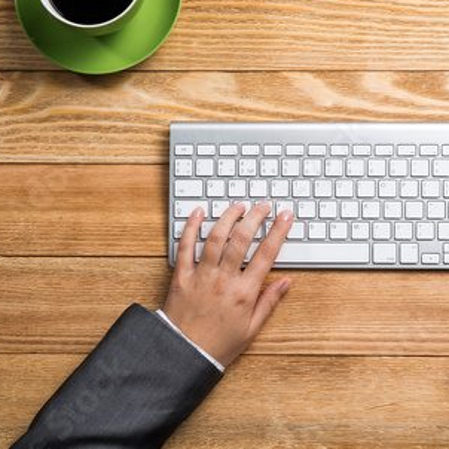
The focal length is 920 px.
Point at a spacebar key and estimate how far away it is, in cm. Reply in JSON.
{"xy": [323, 253], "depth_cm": 82.1}
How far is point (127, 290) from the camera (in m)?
0.841
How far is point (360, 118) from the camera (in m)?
0.840
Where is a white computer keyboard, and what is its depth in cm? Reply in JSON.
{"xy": [344, 191], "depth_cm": 82.2}
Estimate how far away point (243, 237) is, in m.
0.810
